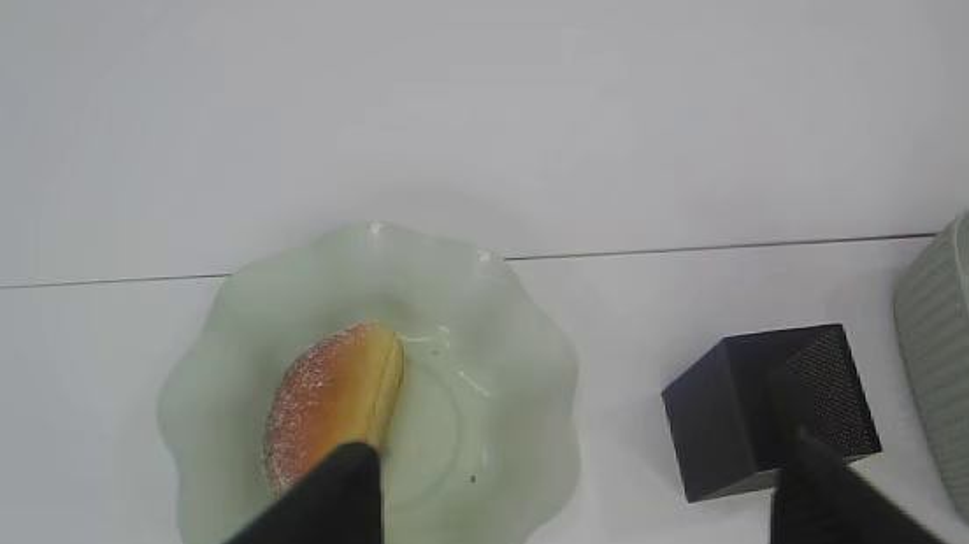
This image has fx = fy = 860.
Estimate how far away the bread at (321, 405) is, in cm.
45.4
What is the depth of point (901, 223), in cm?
65.1
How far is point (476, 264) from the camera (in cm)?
51.2
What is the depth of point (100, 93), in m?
0.558
